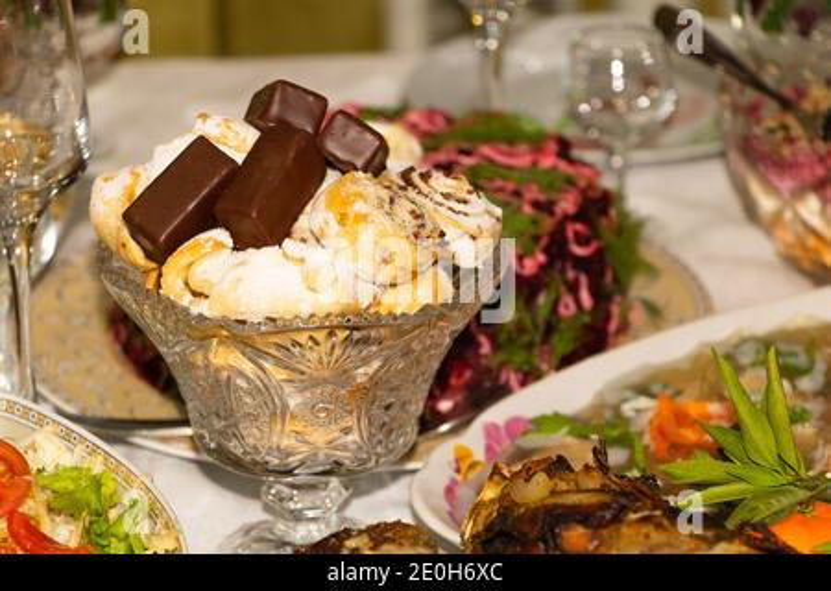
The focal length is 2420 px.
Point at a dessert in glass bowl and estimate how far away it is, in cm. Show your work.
Location: (298, 292)
Endpoints: (257, 93), (342, 521)
Size in pixels = √((342 − 257)² + (521 − 93)²) = 436 px
Actual size ≈ 16.6 cm
Distance from the camera = focal length × actual size ÷ size in pixels = 2420 × 16.6 ÷ 436 = 92.1 cm
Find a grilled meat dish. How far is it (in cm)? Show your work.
Location: (588, 516)
Endpoints: (477, 505), (787, 549)
Size in pixels = √((787 − 477)² + (549 − 505)²) = 313 px
Actual size ≈ 10.5 cm
Distance from the camera = focal length × actual size ÷ size in pixels = 2420 × 10.5 ÷ 313 = 81.2 cm
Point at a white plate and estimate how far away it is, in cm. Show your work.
Location: (549, 84)
Endpoints: (420, 65), (715, 106)
Size in pixels = √((715 − 420)² + (106 − 65)²) = 298 px
Actual size ≈ 18.6 cm
Distance from the camera = focal length × actual size ÷ size in pixels = 2420 × 18.6 ÷ 298 = 151.0 cm
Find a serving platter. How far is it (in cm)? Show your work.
Location: (126, 394)
Endpoints: (37, 366), (708, 305)
Size in pixels = √((708 − 37)² + (366 − 305)²) = 674 px
Actual size ≈ 32.2 cm
Distance from the camera = focal length × actual size ÷ size in pixels = 2420 × 32.2 ÷ 674 = 115.6 cm
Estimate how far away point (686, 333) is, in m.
1.096
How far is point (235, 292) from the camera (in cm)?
88.2
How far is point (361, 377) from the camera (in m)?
0.914
